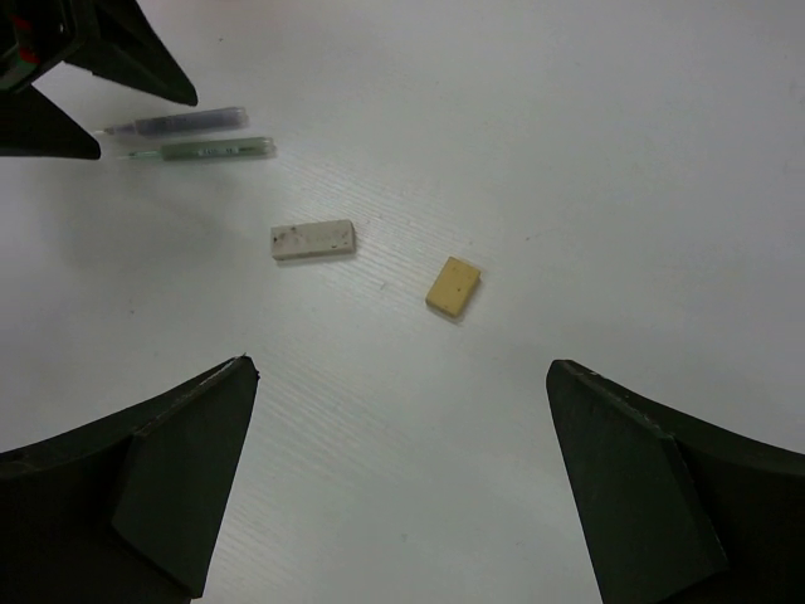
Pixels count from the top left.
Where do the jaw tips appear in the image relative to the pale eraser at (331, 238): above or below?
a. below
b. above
a. below
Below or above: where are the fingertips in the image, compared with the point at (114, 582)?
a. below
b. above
b. above
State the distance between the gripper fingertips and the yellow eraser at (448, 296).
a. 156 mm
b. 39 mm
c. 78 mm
a. 156 mm
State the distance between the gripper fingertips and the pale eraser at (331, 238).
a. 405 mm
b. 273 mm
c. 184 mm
c. 184 mm
